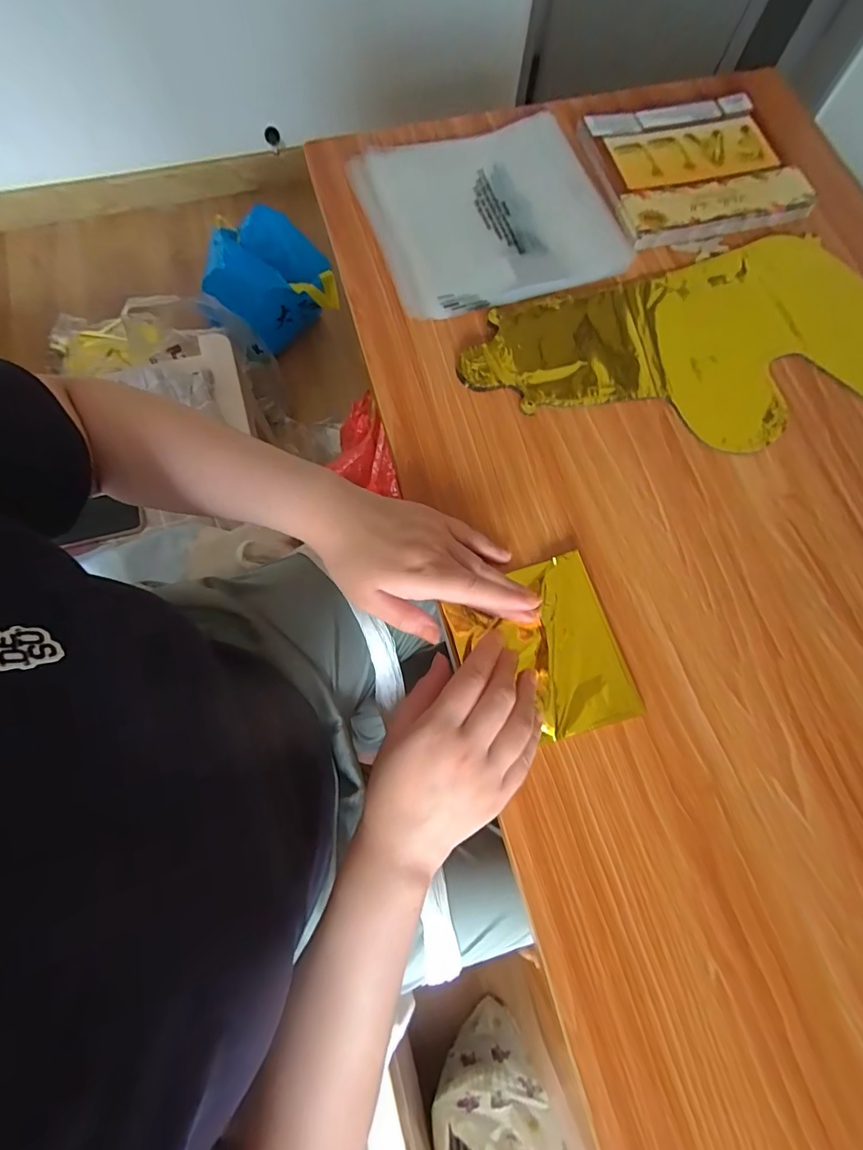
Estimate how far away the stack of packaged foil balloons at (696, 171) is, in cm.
47.5
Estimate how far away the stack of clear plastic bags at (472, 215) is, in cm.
44.7
